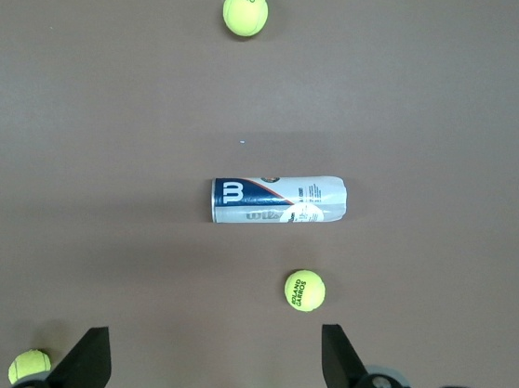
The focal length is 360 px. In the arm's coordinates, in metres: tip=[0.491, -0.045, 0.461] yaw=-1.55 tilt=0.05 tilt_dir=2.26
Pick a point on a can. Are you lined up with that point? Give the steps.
Can: at (241, 199)
Where the gripper would land: (241, 200)
Offset right in the image ≈ 0.000 m
Offset up in the image ≈ 0.002 m
Image right, in the arm's axes = (cos(yaw), sin(yaw)) = (cos(-1.55), sin(-1.55)) = (0.021, -1.000)
Image up, in the arm's axes = (-sin(yaw), cos(yaw)) = (1.000, 0.021)
Move = offset right * image right + offset up * image up = 0.000 * (0.021, -1.000) + 0.002 * (1.000, 0.021) = (0.002, 0.000) m
New position = tip + move = (0.491, -0.045) + (0.002, 0.000) = (0.493, -0.045) m
Distance to move = sqrt(0.002^2 + 0.000^2) = 0.002 m
Lined up (within 0.02 m)? 0.002 < 0.02, so yes
